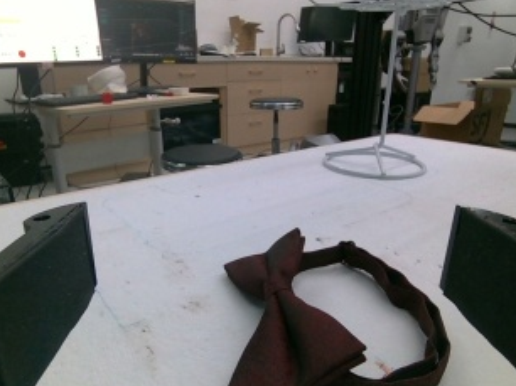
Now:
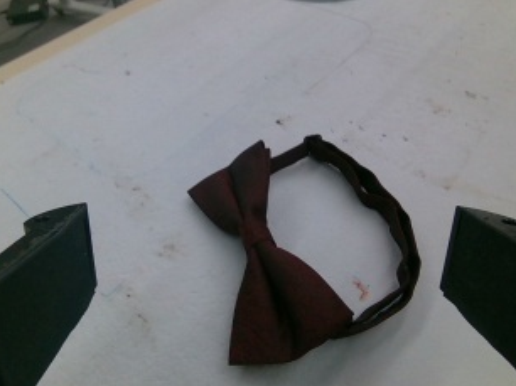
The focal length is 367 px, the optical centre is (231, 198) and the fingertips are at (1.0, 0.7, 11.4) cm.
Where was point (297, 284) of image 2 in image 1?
[310, 320]
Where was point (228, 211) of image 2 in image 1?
[256, 274]
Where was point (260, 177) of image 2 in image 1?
[291, 250]
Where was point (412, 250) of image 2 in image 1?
[440, 333]
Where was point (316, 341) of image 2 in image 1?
[322, 369]
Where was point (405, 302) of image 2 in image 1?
[433, 378]
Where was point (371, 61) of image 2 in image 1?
[410, 214]
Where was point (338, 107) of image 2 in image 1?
[375, 237]
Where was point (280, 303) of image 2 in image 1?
[292, 339]
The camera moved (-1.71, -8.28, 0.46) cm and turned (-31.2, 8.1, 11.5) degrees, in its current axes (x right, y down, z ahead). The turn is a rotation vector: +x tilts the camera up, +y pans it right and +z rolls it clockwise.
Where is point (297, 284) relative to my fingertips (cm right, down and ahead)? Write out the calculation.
Match in image 1: (310, 320)
Lens distortion: small
With the camera's turn undone = (310, 320) rotated by (31.2, -8.1, -11.5) degrees = (257, 103)
Disparity in y = 103 - 284 = -181 px
Pixels from centre = 103 - 198 = -95 px
Depth = (focal length · move down - pixels from centre · move ahead) / disparity = (367 · (-8.28) - (-95) · 0.46) / (-181) = (-3038.76 - (-43.7)) / (-181) = -2995.06 / (-181) = 16.5 cm
Right of the camera = (x - centre x) · depth / focal length = (297 - 231) · 16.5 / 367 = 3.0 cm
Down from the camera = (y - centre y) · depth / focal length = (284 - 198) · 16.5 / 367 = 3.9 cm
From the fingertips = (right, down, depth) - fingertips = (3.0, 3.9, 16.5) - (1.0, 0.7, 11.4) = (2.0, 3.2, 5.1) cm
Is that point where the fingertips would close? no
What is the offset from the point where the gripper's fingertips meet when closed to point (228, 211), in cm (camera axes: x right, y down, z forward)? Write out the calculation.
Match in image 1: (256, 274)
Lens distortion: small
With the camera's turn undone = (256, 274) rotated by (31.2, -8.1, -11.5) degrees = (197, 68)
Disparity in y = 68 - 211 = -143 px
Pixels from centre = 68 - 198 = -130 px
Depth = (focal length · move down - pixels from centre · move ahead) / disparity = (367 · (-8.28) - (-130) · 0.46) / (-143) = (-3038.76 - (-59.8)) / (-143) = -2978.96 / (-143) = 20.8 cm
Right of the camera = (x - centre x) · depth / focal length = (228 - 231) · 20.8 / 367 = -0.2 cm
Down from the camera = (y - centre y) · depth / focal length = (211 - 198) · 20.8 / 367 = 0.7 cm
From the fingertips = (right, down, depth) - fingertips = (-0.2, 0.7, 20.8) - (1.0, 0.7, 11.4) = (-1.2, 0.0, 9.4) cm
Is that point where the fingertips would close? no
